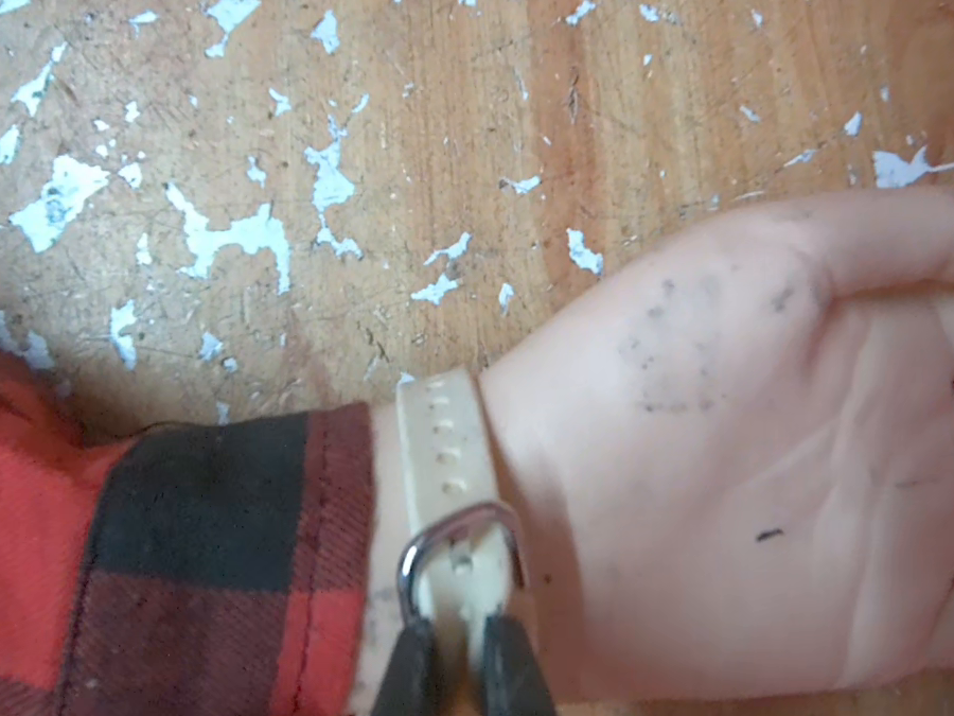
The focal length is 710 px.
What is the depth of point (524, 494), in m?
0.115
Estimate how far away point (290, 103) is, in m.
0.171
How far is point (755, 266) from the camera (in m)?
0.117
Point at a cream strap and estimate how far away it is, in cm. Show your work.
Pixel: (457, 576)
Endpoints: (449, 373), (466, 714)
Span in the image = √((466 − 449)² + (714 − 373)²) = 341 px
True span ≈ 4.8 cm
Depth = focal length × true span ÷ span in the image = 710 × 4.8 ÷ 341 = 10.0 cm
